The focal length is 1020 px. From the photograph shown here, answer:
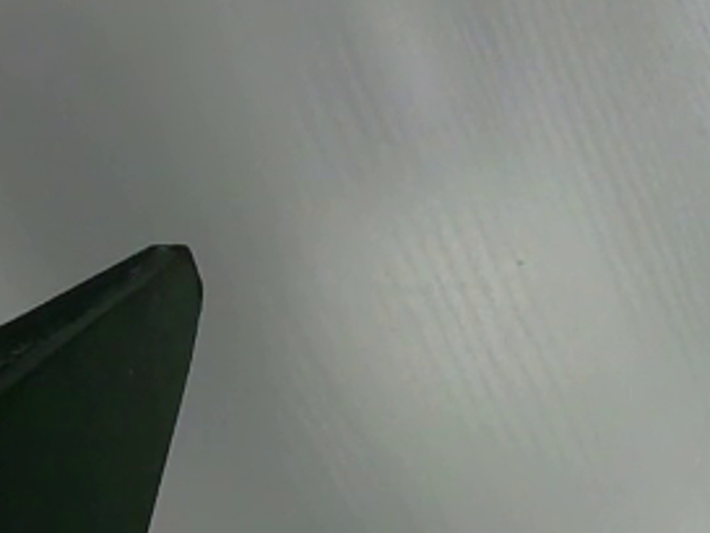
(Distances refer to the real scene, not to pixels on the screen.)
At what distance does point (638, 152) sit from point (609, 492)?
10.7 centimetres

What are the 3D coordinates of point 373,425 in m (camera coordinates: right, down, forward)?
(0.006, 0.046, 0.307)

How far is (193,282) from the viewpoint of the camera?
15.6 centimetres

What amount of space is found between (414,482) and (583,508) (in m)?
0.05

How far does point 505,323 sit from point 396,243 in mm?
41

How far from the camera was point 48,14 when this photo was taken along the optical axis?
0.27m

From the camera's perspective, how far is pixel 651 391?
1.018 feet

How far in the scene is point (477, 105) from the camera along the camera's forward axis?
0.28 m

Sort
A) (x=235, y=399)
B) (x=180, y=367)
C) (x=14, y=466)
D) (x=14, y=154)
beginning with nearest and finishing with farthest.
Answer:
(x=14, y=466), (x=180, y=367), (x=14, y=154), (x=235, y=399)

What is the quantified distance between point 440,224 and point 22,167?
0.378 ft

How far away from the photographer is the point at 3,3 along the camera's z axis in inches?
10.70

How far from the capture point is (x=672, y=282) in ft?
0.99

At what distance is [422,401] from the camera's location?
306mm

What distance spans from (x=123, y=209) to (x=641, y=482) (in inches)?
6.92

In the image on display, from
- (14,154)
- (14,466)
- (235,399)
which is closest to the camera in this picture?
(14,466)

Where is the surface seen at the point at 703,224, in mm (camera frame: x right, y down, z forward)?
(105, -12, 297)

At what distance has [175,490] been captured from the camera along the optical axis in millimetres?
308

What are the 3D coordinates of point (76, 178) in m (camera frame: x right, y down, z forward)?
(-0.075, -0.025, 0.284)

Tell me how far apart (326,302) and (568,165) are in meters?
0.08

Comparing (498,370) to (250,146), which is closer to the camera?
(250,146)

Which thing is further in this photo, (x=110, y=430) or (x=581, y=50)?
(x=581, y=50)

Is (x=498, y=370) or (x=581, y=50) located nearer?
(x=581, y=50)

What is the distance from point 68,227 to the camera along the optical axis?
0.943ft
